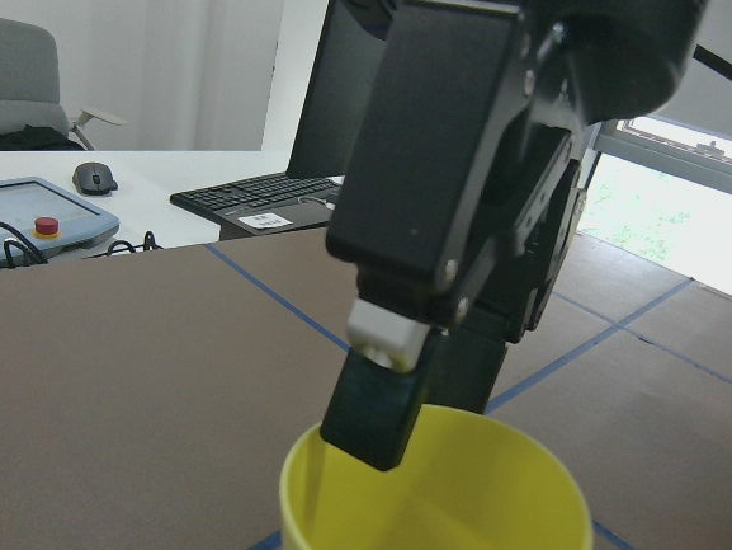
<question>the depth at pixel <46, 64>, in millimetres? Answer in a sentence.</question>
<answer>Pixel <46, 64> appears at a camera distance of 1954 mm.</answer>
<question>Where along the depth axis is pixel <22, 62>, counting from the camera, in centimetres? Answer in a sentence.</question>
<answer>The camera is separated from pixel <22, 62> by 188.6 cm.</answer>
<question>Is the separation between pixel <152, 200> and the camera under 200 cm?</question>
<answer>Yes</answer>
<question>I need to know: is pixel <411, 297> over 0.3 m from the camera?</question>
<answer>No</answer>
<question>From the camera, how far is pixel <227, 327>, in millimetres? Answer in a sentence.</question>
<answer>Pixel <227, 327> appears at a camera distance of 573 mm.</answer>
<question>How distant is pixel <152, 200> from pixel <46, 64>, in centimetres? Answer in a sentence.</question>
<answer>In the real scene, pixel <46, 64> and pixel <152, 200> are separated by 122.2 cm, point to point.</answer>
